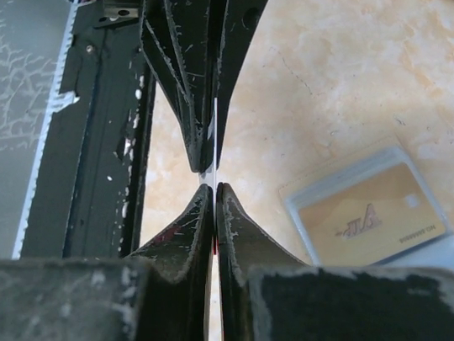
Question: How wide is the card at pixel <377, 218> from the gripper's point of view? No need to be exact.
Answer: roughly 5cm

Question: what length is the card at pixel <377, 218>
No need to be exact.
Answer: roughly 8cm

